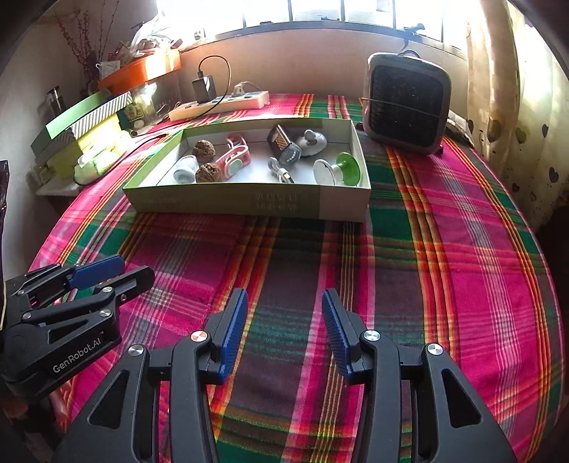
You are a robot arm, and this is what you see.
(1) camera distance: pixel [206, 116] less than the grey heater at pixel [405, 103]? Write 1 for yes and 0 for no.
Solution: 0
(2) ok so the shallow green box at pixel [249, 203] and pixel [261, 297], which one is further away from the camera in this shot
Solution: the shallow green box at pixel [249, 203]
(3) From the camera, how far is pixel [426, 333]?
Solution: 11 cm
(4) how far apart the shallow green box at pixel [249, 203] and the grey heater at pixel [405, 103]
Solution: 23 cm
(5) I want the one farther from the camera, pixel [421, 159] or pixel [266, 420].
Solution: pixel [421, 159]
